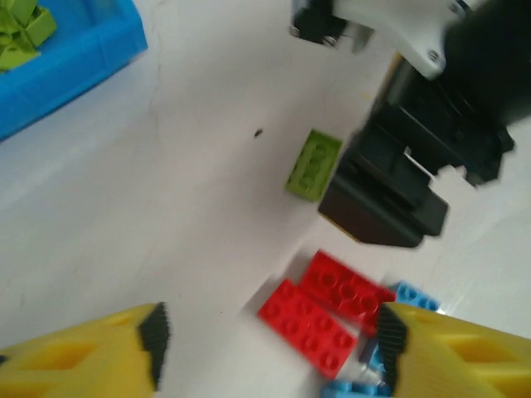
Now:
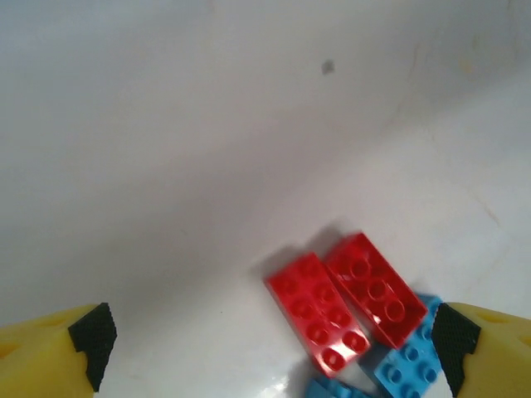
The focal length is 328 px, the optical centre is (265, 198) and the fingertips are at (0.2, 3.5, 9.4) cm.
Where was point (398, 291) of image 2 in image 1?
[367, 288]
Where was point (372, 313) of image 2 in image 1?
[350, 312]
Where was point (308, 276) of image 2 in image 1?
[288, 298]
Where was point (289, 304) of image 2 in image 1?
[279, 326]
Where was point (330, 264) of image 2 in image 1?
[304, 283]
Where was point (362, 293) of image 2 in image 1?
[337, 299]
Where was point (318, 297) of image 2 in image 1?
[300, 313]
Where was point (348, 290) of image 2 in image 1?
[324, 300]
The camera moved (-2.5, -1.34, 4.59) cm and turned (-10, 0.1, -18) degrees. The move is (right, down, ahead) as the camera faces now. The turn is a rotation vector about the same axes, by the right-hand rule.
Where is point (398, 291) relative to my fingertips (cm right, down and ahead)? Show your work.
Same point in image 1: (367, 288)
Lens distortion: small
Corrected for the turn = (367, 288) rotated by (10, -0.1, 18) degrees = (340, 255)
Disparity in x = 340 - 398 = -58 px
Pixels from centre = 340 - 265 = 75 px
Depth = (focal length × move right - pixels from centre × move ahead) / disparity = (328 × (-2.5) - 75 × 4.59) / (-58) = (-820 - 344.25) / (-58) = -1164.25 / (-58) = 20.1 cm
Right of the camera = (x - centre x) × depth / focal length = (398 - 265) × 20.1 / 328 = 8.2 cm
Down from the camera = (y - centre y) × depth / focal length = (291 - 198) × 20.1 / 328 = 5.7 cm
From the fingertips = (right, down, depth) - fingertips = (8.2, 5.7, 20.1) - (0.2, 3.5, 9.4) = (8.0, 2.2, 10.7) cm
Between the fingers? no
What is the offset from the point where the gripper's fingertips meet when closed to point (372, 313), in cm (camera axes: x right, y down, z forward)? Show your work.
Same point in image 1: (350, 312)
Lens distortion: small
Corrected for the turn = (350, 312) rotated by (10, -0.1, 18) degrees = (316, 271)
Disparity in x = 316 - 372 = -56 px
Pixels from centre = 316 - 265 = 51 px
Depth = (focal length × move right - pixels from centre × move ahead) / disparity = (328 × (-2.5) - 51 × 4.59) / (-56) = (-820 - 234.09) / (-56) = -1054.09 / (-56) = 18.8 cm
Right of the camera = (x - centre x) × depth / focal length = (372 - 265) × 18.8 / 328 = 6.1 cm
Down from the camera = (y - centre y) × depth / focal length = (313 - 198) × 18.8 / 328 = 6.6 cm
From the fingertips = (right, down, depth) - fingertips = (6.1, 6.6, 18.8) - (0.2, 3.5, 9.4) = (5.9, 3.1, 9.4) cm
Between the fingers? no
